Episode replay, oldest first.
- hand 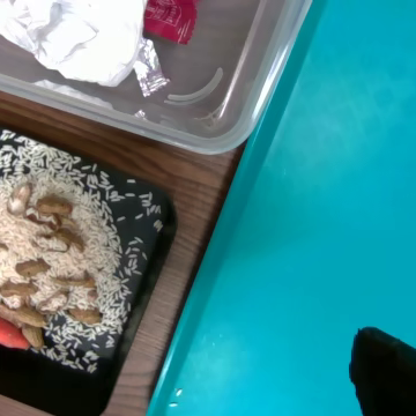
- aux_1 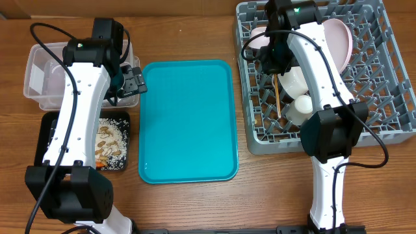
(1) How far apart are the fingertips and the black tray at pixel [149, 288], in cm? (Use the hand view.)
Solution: 19.1
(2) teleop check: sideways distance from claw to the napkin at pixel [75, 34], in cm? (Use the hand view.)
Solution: left by 5.3
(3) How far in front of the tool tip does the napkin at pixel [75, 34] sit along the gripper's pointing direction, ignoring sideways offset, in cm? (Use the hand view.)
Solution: 14.9
